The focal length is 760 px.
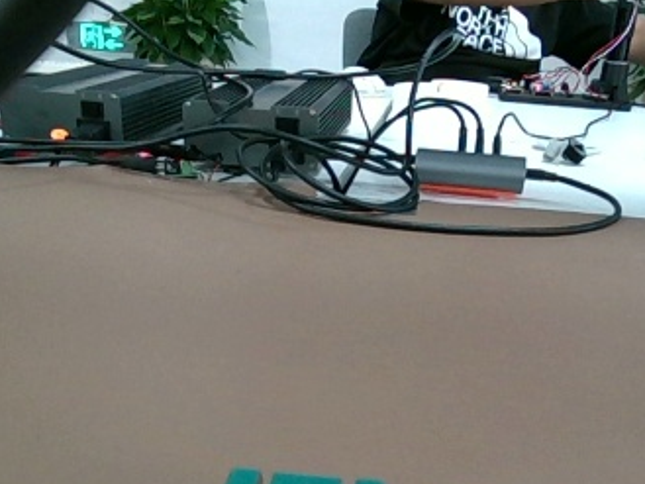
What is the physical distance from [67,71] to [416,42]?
0.961 m

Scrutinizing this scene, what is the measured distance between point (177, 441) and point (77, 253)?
0.726ft

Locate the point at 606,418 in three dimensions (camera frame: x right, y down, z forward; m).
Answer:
(0.121, 0.075, 0.311)

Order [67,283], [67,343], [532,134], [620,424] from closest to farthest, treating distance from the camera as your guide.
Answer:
1. [620,424]
2. [67,343]
3. [67,283]
4. [532,134]

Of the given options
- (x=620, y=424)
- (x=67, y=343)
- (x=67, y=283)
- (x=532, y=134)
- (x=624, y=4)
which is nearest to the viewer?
(x=620, y=424)

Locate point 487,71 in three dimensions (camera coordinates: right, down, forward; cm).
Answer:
(34.6, -35.4, 161.7)

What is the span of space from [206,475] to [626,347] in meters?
0.225

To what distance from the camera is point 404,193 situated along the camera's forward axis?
62.0 cm

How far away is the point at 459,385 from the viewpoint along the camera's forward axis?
33.6 cm

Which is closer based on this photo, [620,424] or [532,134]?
[620,424]

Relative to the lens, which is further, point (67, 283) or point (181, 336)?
point (67, 283)

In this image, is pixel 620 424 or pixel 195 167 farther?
pixel 195 167

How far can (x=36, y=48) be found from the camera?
83 millimetres

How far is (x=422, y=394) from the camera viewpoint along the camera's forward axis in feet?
1.076

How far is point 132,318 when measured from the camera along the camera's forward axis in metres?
0.393

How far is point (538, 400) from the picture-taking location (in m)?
0.324

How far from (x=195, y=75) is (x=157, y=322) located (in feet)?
1.696

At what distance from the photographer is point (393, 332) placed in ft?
1.265

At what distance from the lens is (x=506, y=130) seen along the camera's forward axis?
3.160 feet

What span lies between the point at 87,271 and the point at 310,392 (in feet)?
0.615

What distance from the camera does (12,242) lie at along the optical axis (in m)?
0.494

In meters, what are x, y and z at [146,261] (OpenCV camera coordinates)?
(-0.106, 0.013, 0.468)
